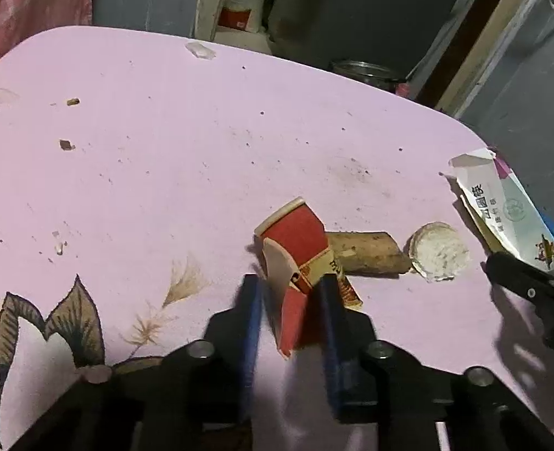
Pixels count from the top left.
- Which of the pale round peel at (441, 258) and the brown root stub at (364, 258) is at the front, depth-wise? Answer in a sentence.
- From the camera's viewpoint, the closer of the pale round peel at (441, 258) and the brown root stub at (364, 258) is the brown root stub.
- Which of the crushed red paper cup at (298, 263) and the pink flowered table cover at (153, 170) is at the front, depth-wise? Answer in a sentence.
- From the camera's viewpoint, the closer of the crushed red paper cup at (298, 263) and the pink flowered table cover at (153, 170) is the crushed red paper cup.
- Which of the spot at pixel (254, 177) and the spot at pixel (252, 438) is at the front, depth-wise? Answer in a sentence.
- From the camera's viewpoint, the closer of the spot at pixel (254, 177) and the spot at pixel (252, 438) is the spot at pixel (252, 438).
- Which of the spot at pixel (127, 360) and the spot at pixel (216, 202) is at the front, depth-wise? Answer in a sentence.
- From the camera's viewpoint, the closer of the spot at pixel (127, 360) and the spot at pixel (216, 202) is the spot at pixel (127, 360).
- Which of the spot at pixel (188, 349) and the spot at pixel (387, 59) is at the front, depth-wise? Answer in a sentence.
- From the camera's viewpoint, the closer of the spot at pixel (188, 349) and the spot at pixel (387, 59) is the spot at pixel (188, 349).
- What is the true 3D distance from the pale round peel at (441, 258) to the spot at pixel (127, 360)? Reply in plain English.
- Straight-line distance, the pale round peel at (441, 258) to the spot at pixel (127, 360): 0.161 m.
